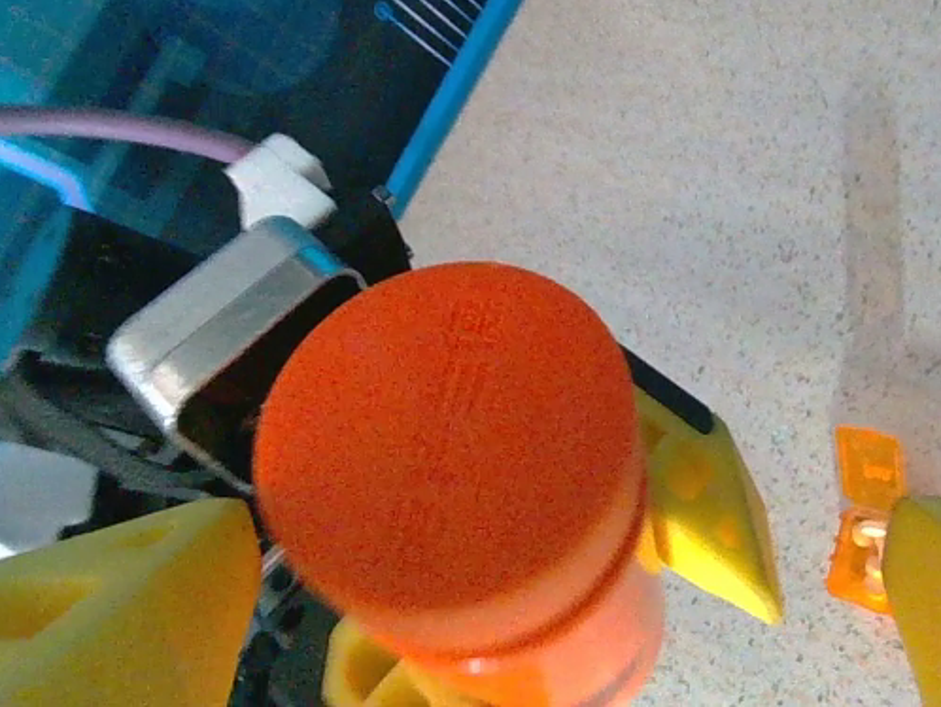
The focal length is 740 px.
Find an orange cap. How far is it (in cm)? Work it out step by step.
Location: (448, 462)
Opposite edges: (294, 564), (620, 355)
Span in the image = √((620 - 294)² + (564 - 355)²) = 387 px
True span ≈ 4.4 cm
Depth = focal length × true span / span in the image = 740 × 4.4 / 387 = 8.4 cm
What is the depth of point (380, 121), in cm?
78.3
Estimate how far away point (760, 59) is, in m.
0.51
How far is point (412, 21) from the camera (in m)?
0.78
